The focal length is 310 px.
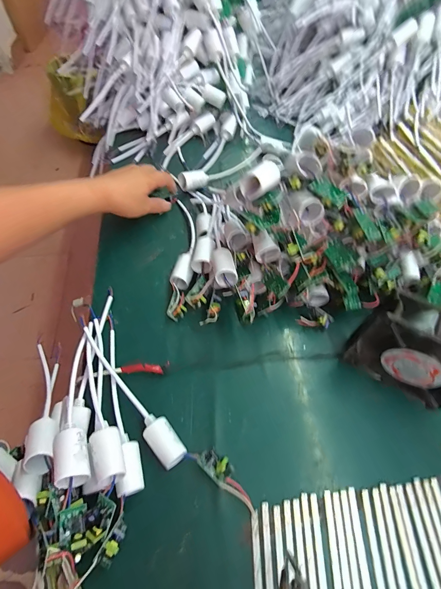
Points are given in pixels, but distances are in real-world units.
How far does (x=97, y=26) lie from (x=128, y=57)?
0.07 meters

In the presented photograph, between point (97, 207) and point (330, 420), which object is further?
point (97, 207)

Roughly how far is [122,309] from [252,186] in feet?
0.76

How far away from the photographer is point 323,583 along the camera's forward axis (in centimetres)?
27.8

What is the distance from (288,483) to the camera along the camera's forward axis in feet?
1.04

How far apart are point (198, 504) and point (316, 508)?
0.12 m

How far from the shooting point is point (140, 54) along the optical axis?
22.17 inches

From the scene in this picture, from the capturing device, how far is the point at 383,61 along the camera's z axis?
1.953ft

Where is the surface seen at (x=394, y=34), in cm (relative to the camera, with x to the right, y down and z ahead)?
(32.7, -48.7, 58.0)

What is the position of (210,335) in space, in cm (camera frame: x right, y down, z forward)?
(-1.3, 5.4, 40.4)

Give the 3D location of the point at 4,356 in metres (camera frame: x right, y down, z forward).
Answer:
(-0.869, 0.249, 1.241)

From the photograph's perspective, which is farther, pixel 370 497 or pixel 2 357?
pixel 2 357

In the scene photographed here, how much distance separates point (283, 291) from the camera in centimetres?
36.2

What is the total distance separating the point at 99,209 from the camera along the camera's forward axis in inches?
16.70

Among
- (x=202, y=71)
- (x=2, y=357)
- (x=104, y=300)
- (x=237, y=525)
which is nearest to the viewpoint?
(x=237, y=525)

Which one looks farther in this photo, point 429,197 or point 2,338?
point 2,338

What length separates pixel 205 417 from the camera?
0.35 metres

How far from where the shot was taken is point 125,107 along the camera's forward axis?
0.62 m

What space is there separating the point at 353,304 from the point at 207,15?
578 millimetres

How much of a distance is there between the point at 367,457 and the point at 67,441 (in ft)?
1.01

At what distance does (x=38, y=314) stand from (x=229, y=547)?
1.32m

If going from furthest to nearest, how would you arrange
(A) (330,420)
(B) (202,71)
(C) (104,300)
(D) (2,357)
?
1. (D) (2,357)
2. (B) (202,71)
3. (C) (104,300)
4. (A) (330,420)

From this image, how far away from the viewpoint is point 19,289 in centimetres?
135.3
